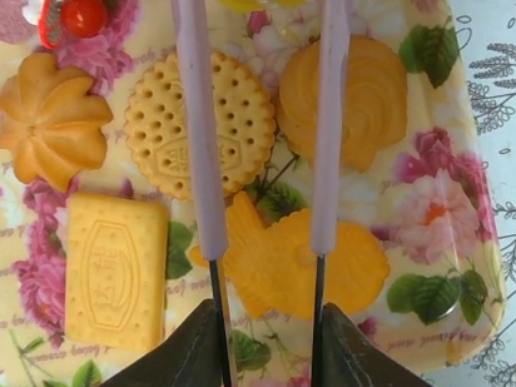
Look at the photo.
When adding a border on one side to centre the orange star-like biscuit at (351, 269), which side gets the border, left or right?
right
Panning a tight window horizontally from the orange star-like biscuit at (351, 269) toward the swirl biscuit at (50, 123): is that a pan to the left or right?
left
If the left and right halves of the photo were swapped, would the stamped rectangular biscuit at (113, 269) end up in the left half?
no
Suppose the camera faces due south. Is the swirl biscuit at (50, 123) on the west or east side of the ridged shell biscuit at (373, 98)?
east
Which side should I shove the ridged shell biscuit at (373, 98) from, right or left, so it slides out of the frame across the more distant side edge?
right
